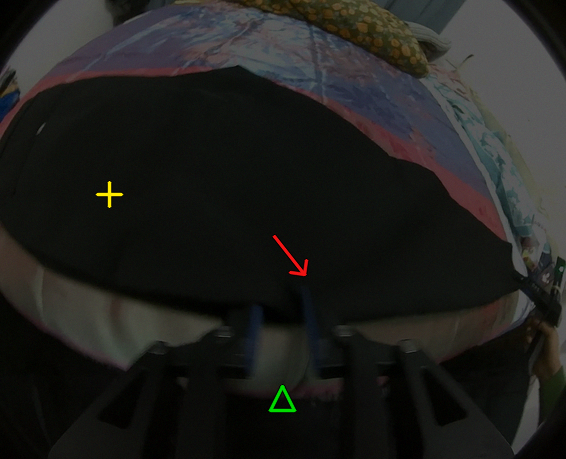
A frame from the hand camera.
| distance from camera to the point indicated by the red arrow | 133 millimetres. |
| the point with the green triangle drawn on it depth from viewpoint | 128 millimetres. |
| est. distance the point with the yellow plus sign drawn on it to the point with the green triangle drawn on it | 187 millimetres. |
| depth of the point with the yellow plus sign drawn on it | 110 millimetres. |
